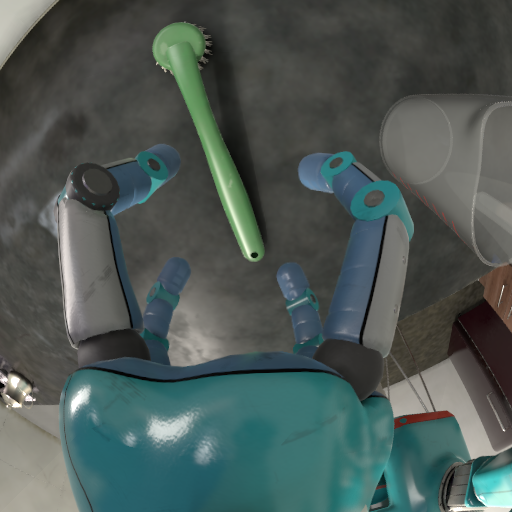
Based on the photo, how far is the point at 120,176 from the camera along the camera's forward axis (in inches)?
2.53

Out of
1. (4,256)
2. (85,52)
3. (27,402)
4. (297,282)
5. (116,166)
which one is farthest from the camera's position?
(27,402)

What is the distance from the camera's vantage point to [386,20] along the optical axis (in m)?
0.153

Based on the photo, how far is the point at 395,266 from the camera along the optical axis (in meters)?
0.052

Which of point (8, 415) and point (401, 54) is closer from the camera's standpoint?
point (401, 54)

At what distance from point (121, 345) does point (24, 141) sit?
32.5 cm

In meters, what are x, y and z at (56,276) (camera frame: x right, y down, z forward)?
(-0.291, 0.030, 0.303)

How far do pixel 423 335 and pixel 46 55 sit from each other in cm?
238.7

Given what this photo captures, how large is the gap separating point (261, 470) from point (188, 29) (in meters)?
0.232

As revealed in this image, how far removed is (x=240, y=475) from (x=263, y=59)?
0.832ft

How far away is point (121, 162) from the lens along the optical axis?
69 mm

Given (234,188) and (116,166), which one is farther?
(234,188)

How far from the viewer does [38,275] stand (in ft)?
0.988

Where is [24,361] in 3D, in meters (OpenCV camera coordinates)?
(-0.605, 0.276, 0.451)

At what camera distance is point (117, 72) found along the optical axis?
0.582 feet

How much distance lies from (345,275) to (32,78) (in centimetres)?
34.4

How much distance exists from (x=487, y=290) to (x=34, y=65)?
2153mm

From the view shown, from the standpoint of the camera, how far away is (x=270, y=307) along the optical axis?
338mm

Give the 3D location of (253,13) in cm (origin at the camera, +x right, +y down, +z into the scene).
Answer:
(-0.2, -21.0, 15.7)

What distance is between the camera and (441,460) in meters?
0.312

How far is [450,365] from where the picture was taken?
6.407ft

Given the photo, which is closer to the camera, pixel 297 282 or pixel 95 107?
pixel 297 282

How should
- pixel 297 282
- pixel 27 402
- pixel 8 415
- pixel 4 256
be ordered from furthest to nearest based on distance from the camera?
pixel 8 415 → pixel 27 402 → pixel 4 256 → pixel 297 282
